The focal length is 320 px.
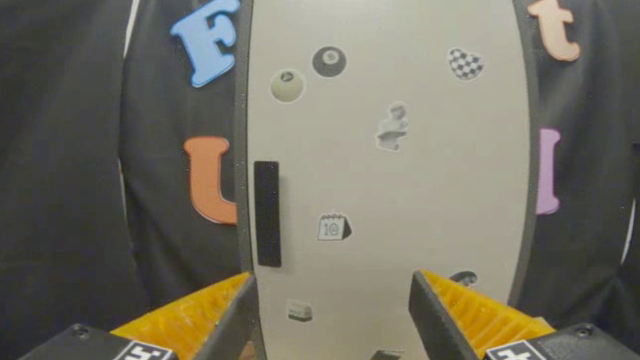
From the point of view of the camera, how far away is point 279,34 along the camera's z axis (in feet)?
1.246

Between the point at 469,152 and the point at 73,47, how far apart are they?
121.3 cm

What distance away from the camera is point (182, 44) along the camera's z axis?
99.3 centimetres

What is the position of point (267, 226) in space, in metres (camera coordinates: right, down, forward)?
(-0.068, 0.071, 0.409)

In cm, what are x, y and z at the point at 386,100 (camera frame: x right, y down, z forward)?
(8.1, -11.1, 37.4)

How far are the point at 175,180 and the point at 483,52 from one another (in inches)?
37.38

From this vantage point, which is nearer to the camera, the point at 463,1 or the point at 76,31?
the point at 463,1

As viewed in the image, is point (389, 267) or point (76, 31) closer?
point (389, 267)

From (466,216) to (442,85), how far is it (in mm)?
193

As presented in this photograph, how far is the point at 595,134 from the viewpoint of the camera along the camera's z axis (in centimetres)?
76.2

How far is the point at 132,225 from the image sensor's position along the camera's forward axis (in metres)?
0.991

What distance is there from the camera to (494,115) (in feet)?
1.161

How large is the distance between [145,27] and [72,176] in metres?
0.710

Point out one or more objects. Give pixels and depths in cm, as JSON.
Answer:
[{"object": "shoe cabinet", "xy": [387, 168], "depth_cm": 38.6}, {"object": "dark vertical handle", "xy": [267, 214], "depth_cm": 40.7}]

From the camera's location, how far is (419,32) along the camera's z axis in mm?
354

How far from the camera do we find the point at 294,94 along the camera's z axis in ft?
1.274

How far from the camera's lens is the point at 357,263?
408 mm
